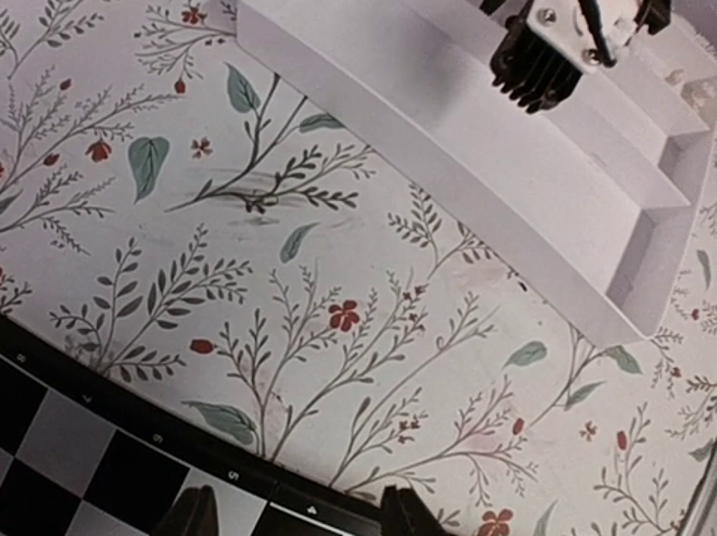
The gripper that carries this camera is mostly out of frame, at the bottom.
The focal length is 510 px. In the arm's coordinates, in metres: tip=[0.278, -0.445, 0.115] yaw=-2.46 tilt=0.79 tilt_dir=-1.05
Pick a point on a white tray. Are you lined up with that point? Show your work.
White tray: at (582, 192)
Spot straight below the gripper: (261, 468)
Error right in the picture ≈ 0.179 m
Error up in the picture ≈ 0.135 m
Picture right, in the arm's axes = (cos(yaw), sin(yaw)) = (cos(-2.46), sin(-2.46)) = (-0.777, -0.630)
Picture up, in the arm's axes = (-sin(yaw), cos(yaw)) = (0.630, -0.777)
Move = error right · picture right + error up · picture up = 0.179 · (-0.777, -0.630) + 0.135 · (0.630, -0.777) = (-0.054, -0.218) m
Goal = tip + move = (0.278, -0.445) + (-0.054, -0.218) = (0.224, -0.663) m
Length of the move = √((-0.054)² + (-0.218)²) = 0.225 m
Lined up (within 0.02 m)? 0.225 ≥ 0.02, so no
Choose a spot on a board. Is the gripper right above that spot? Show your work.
Board: at (39, 475)
Spot straight below the gripper: (261, 468)
Error right in the picture ≈ -0.087 m
Error up in the picture ≈ -0.008 m
Picture right, in the arm's axes = (cos(yaw), sin(yaw)) = (cos(-2.46), sin(-2.46)) = (-0.777, -0.630)
Picture up, in the arm's axes = (-sin(yaw), cos(yaw)) = (0.630, -0.777)
Move = error right · picture right + error up · picture up = -0.087 · (-0.777, -0.630) + (-0.008) · (0.630, -0.777) = (0.063, 0.061) m
Goal = tip + move = (0.278, -0.445) + (0.063, 0.061) = (0.341, -0.384) m
Length of the move = √(0.063² + 0.061²) = 0.088 m
Lined up (within 0.02 m)? 0.088 ≥ 0.02, so no
